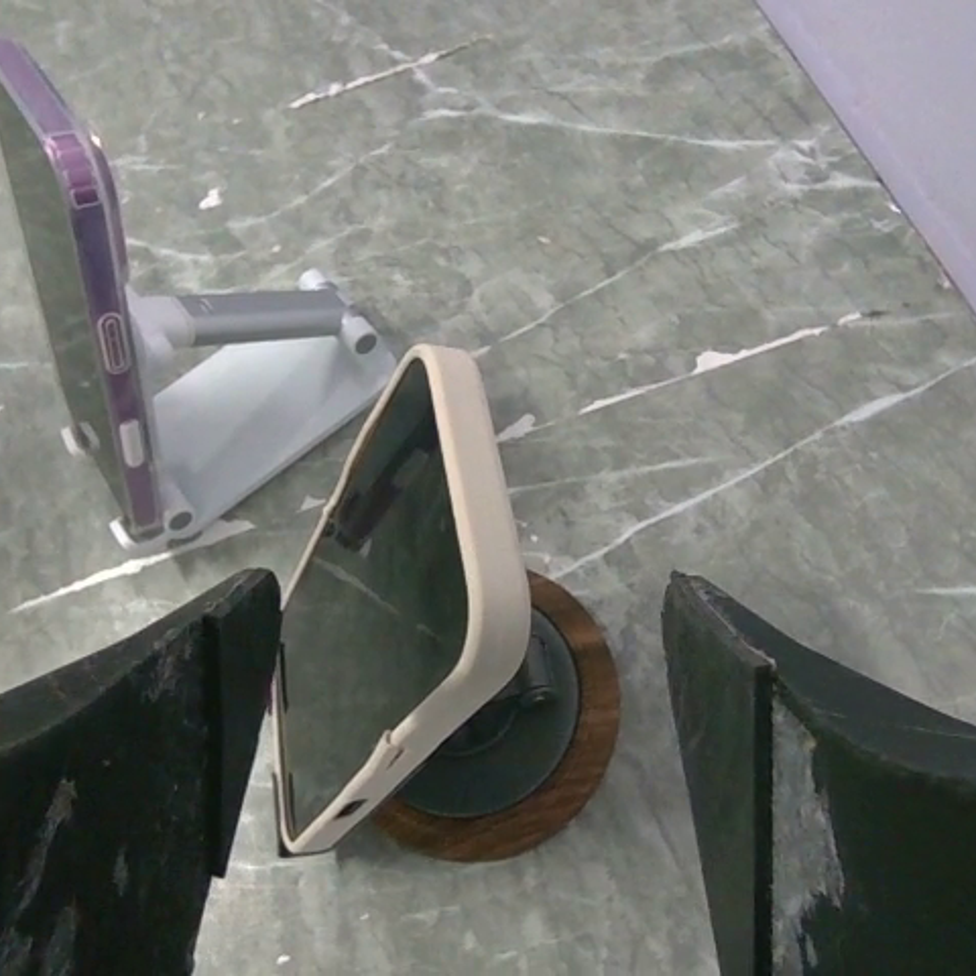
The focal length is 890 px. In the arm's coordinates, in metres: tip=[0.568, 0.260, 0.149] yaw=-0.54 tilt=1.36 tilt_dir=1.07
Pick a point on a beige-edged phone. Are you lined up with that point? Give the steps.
Beige-edged phone: at (409, 598)
Going straight down, the gripper lands at: (475, 601)
Gap right in the picture ≈ -0.019 m
Gap up in the picture ≈ 0.010 m
Picture right, in the arm's axes = (cos(yaw), sin(yaw)) = (cos(-0.54), sin(-0.54)) = (0.858, -0.514)
Picture up, in the arm's axes = (-sin(yaw), cos(yaw)) = (0.514, 0.858)
Move = gap right * picture right + gap up * picture up = -0.019 * (0.858, -0.514) + 0.010 * (0.514, 0.858) = (-0.011, 0.018) m
New position = tip + move = (0.568, 0.260) + (-0.011, 0.018) = (0.557, 0.278) m
Length of the move = sqrt((-0.011)^2 + 0.018^2) = 0.021 m
Lined up (within 0.02 m)? 0.021 >= 0.02, so no
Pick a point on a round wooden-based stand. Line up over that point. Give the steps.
Round wooden-based stand: at (511, 777)
Going straight down, the gripper lands at: (475, 601)
Gap right in the picture ≈ -0.016 m (as if seen from straight overhead; perspective puts the point's pixel right of the landing spot)
Gap up in the picture ≈ -0.008 m
Picture right, in the arm's axes = (cos(yaw), sin(yaw)) = (cos(-0.54), sin(-0.54)) = (0.858, -0.514)
Picture up, in the arm's axes = (-sin(yaw), cos(yaw)) = (0.514, 0.858)
Move = gap right * picture right + gap up * picture up = -0.016 * (0.858, -0.514) + (-0.008) * (0.514, 0.858) = (-0.018, 0.001) m
New position = tip + move = (0.568, 0.260) + (-0.018, 0.001) = (0.550, 0.261) m
Length of the move = sqrt((-0.018)^2 + 0.001^2) = 0.018 m
Lined up before the move (within 0.02 m)? 0.018 < 0.02, so yes
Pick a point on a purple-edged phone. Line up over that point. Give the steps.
Purple-edged phone: at (55, 161)
Going straight down, the gripper lands at: (475, 601)
Gap right in the picture ≈ -0.102 m
Gap up in the picture ≈ 0.112 m
Picture right, in the arm's axes = (cos(yaw), sin(yaw)) = (cos(-0.54), sin(-0.54)) = (0.858, -0.514)
Picture up, in the arm's axes = (-sin(yaw), cos(yaw)) = (0.514, 0.858)
Move = gap right * picture right + gap up * picture up = -0.102 * (0.858, -0.514) + 0.112 * (0.514, 0.858) = (-0.030, 0.149) m
New position = tip + move = (0.568, 0.260) + (-0.030, 0.149) = (0.538, 0.409) m
Length of the move = sqrt((-0.030)^2 + 0.149^2) = 0.152 m
Lined up before the move (within 0.02 m)? 0.152 >= 0.02, so no
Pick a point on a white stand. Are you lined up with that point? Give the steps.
White stand: at (295, 375)
Going straight down, the gripper lands at: (475, 601)
Gap right in the picture ≈ -0.104 m
Gap up in the picture ≈ 0.149 m
Picture right, in the arm's axes = (cos(yaw), sin(yaw)) = (cos(-0.54), sin(-0.54)) = (0.858, -0.514)
Picture up, in the arm's axes = (-sin(yaw), cos(yaw)) = (0.514, 0.858)
Move = gap right * picture right + gap up * picture up = -0.104 * (0.858, -0.514) + 0.149 * (0.514, 0.858) = (-0.013, 0.181) m
New position = tip + move = (0.568, 0.260) + (-0.013, 0.181) = (0.555, 0.441) m
Length of the move = sqrt((-0.013)^2 + 0.181^2) = 0.181 m
Lined up (within 0.02 m)? 0.181 >= 0.02, so no
